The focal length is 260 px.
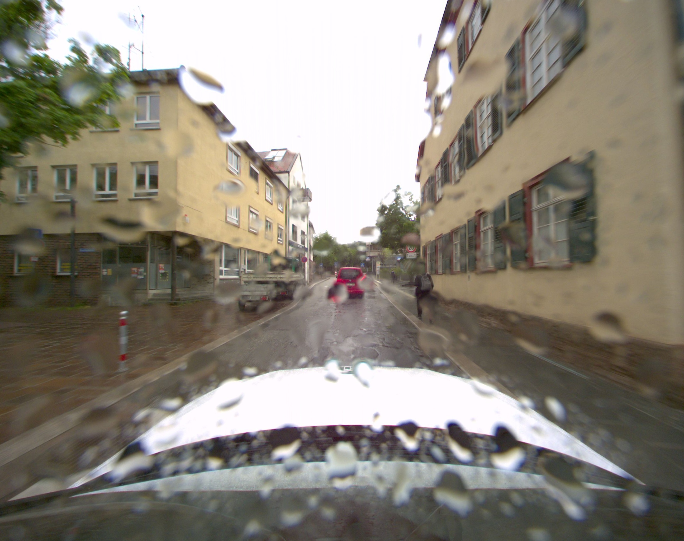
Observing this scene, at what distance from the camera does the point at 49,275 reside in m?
12.2

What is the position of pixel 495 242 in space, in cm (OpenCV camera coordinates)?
(356, -61, 612)

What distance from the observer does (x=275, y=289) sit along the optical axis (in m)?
11.1

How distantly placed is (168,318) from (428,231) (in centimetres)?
1124

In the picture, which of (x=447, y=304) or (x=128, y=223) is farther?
(x=128, y=223)

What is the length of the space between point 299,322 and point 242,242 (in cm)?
1233

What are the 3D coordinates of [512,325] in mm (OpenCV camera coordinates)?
(3496, 1169, 5405)

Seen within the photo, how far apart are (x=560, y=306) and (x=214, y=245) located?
51.2 ft

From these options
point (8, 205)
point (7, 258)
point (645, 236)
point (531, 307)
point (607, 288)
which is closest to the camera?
point (645, 236)

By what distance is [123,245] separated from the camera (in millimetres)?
13542

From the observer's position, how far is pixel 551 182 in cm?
457

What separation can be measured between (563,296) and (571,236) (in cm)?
95

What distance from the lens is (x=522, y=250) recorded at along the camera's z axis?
5105mm

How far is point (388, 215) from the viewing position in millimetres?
22205

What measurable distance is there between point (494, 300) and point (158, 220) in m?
13.8

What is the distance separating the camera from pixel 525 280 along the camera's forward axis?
199 inches

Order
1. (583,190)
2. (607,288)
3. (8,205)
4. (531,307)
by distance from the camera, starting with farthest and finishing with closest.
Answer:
(8,205) > (531,307) > (583,190) > (607,288)

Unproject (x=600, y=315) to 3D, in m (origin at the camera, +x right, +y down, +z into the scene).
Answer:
(3.43, 0.62, 3.46)

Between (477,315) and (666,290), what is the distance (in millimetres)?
4408

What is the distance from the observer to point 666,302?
2.80 m

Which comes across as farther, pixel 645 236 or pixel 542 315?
pixel 542 315

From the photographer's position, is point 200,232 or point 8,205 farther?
point 200,232

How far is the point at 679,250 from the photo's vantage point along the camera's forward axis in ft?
9.23
